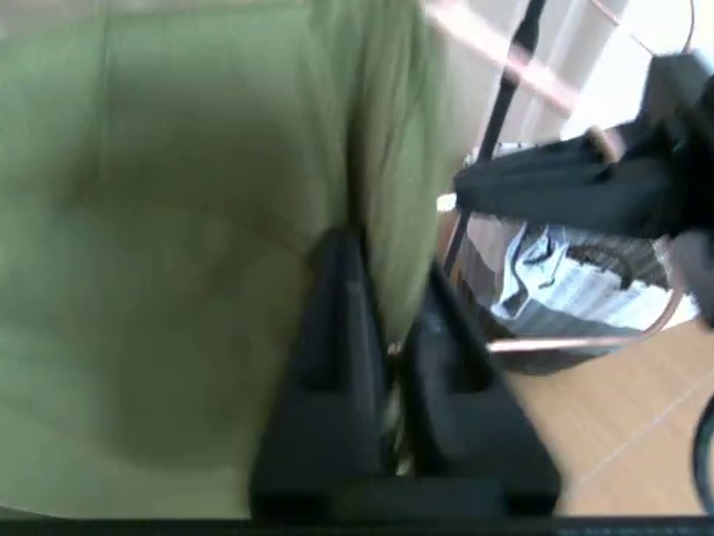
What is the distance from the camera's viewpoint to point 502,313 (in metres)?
0.909

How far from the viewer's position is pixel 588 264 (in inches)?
32.97

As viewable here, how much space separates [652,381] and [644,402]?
0.218 ft

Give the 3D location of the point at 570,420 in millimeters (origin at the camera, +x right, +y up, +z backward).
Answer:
(504, -361, -1170)

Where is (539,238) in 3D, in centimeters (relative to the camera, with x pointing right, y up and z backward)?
(29.9, 4.9, -81.5)

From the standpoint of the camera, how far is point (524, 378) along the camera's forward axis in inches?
47.61

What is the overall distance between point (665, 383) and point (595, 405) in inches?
8.26

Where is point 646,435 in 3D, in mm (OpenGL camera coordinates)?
(683, -396, -1171)

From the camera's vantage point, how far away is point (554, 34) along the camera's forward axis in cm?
115.1

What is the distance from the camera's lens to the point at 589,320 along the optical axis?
94.1 cm

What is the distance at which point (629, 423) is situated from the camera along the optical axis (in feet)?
3.879

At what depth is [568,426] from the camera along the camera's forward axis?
116.3cm

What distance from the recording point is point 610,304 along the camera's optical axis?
34.98 inches

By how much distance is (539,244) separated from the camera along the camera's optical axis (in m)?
0.805
